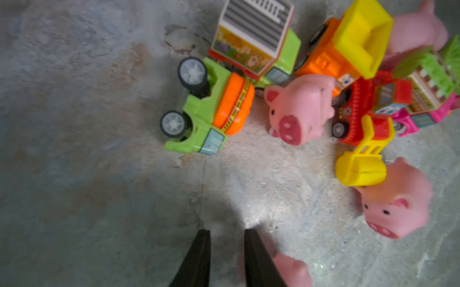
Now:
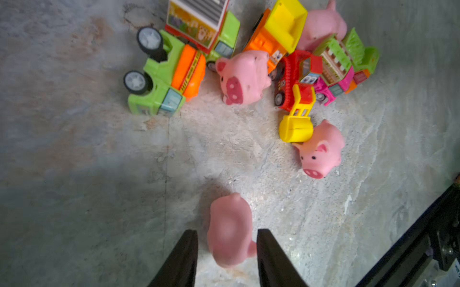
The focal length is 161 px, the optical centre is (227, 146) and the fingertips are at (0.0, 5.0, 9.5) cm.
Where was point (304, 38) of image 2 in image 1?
[384, 55]
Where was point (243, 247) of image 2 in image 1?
out of view
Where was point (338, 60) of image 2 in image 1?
[435, 83]
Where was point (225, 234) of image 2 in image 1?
out of view
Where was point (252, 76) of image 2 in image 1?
[315, 113]
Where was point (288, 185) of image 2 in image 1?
[343, 237]
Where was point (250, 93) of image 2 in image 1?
[311, 133]
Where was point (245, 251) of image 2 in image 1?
out of view
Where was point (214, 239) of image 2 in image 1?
out of view
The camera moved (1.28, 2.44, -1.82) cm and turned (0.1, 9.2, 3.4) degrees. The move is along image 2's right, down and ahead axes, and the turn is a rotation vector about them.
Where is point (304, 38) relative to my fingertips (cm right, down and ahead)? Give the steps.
Same point in image 1: (384, 55)
Lens distortion: small
Without the rotation = (384, 55) rotated by (-0.1, -9.2, -3.4) degrees = (335, 59)
Disparity in x = 335 - 304 = 31 px
Pixels from centre = 335 - 227 = 108 px
Depth = (focal length × move right - pixels from centre × move ahead) / disparity = (161 × 1.28 - 108 × (-1.82)) / 31 = (206.08 - (-196.56)) / 31 = 402.64 / 31 = 13.0 cm
Right of the camera ≈ 6.3 cm
Down from the camera ≈ -8.2 cm
Offset = (right, down, depth) - fingertips = (6.3, -8.2, 13.0) - (0.0, 5.0, 9.5) = (6.3, -13.2, 3.5) cm
Would the fingertips close on that exact spot? no
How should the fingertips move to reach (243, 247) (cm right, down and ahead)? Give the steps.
Same point in image 1: out of view, so can't triangulate
Depth ≈ 10.3 cm
Right of the camera ≈ 1.1 cm
Down from the camera ≈ 6.1 cm
Offset = (right, down, depth) - fingertips = (1.1, 6.1, 10.3) - (0.0, 5.0, 9.5) = (1.1, 1.1, 0.8) cm
Would the fingertips close on that exact spot? maybe
